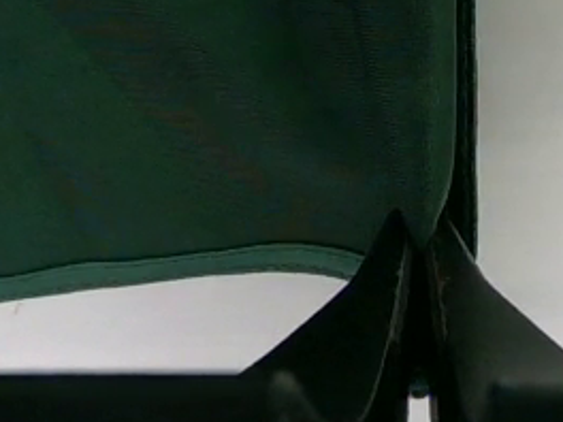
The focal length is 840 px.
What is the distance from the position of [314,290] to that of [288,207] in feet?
0.084

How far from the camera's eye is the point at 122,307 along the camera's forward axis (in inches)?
8.52

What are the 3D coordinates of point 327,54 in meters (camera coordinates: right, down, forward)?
(0.009, -0.029, 0.155)

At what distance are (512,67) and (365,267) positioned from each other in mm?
57

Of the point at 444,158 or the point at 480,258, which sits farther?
the point at 480,258

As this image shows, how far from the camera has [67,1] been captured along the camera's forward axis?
0.164m

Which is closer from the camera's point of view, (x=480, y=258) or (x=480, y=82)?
(x=480, y=82)

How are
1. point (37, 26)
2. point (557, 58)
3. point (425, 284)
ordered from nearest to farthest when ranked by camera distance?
point (425, 284), point (557, 58), point (37, 26)

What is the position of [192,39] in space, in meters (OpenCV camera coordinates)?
(-0.016, -0.033, 0.162)

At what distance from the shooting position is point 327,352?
0.288ft

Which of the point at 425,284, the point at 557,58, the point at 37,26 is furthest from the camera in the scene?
the point at 37,26

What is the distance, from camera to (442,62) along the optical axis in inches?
5.82

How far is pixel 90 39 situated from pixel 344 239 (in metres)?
0.066

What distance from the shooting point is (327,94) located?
0.160 m

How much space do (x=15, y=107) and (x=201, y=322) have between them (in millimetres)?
67

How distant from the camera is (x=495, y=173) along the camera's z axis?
0.165 m

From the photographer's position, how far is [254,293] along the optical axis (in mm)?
203

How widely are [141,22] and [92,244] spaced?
0.063 m

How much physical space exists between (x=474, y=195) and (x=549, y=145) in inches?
0.72

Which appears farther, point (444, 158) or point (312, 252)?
point (312, 252)

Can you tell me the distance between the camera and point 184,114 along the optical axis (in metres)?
0.173

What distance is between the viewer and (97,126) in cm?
18.2

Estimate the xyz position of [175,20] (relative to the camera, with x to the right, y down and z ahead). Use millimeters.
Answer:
(-19, -36, 160)
